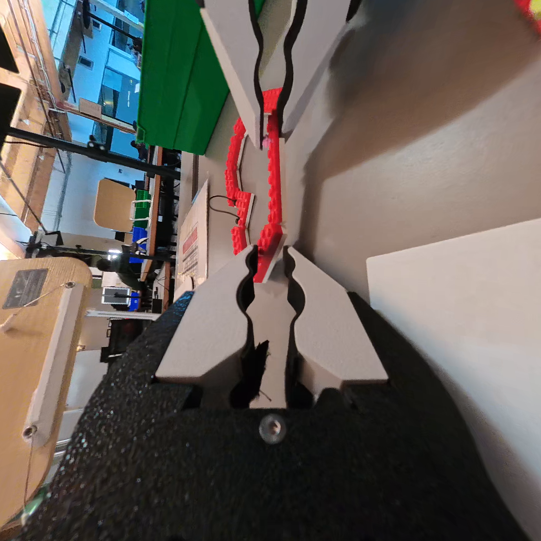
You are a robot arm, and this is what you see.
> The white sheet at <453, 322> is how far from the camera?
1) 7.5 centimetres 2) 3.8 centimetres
1)
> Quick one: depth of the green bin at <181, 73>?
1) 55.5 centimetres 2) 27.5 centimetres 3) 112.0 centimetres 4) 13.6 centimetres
2)
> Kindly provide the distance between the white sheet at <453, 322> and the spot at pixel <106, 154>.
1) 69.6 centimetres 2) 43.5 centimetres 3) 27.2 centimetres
1)
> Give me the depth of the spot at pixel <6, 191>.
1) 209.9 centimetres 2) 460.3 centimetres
2)
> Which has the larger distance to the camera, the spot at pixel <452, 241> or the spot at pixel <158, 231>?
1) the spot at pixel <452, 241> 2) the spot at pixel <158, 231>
2)
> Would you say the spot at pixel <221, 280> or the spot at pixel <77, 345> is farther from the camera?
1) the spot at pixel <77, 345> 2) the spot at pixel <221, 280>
1)
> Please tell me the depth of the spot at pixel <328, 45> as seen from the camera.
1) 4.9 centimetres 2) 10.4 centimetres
2)
